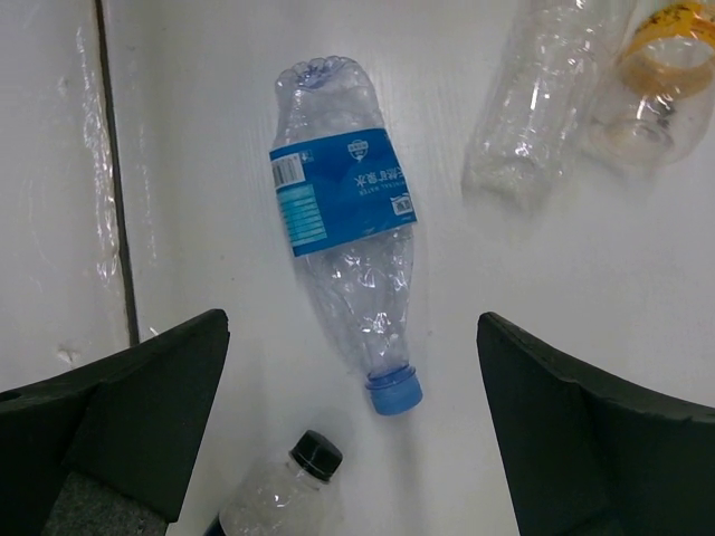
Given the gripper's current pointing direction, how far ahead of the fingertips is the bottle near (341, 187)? About 12 centimeters.
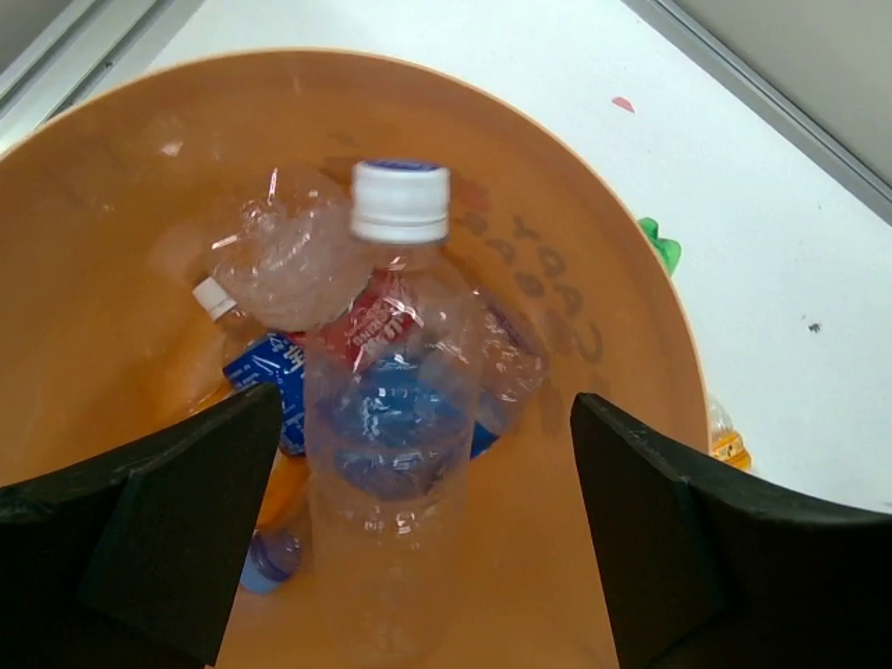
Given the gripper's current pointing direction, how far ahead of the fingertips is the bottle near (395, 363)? About 6 centimeters.
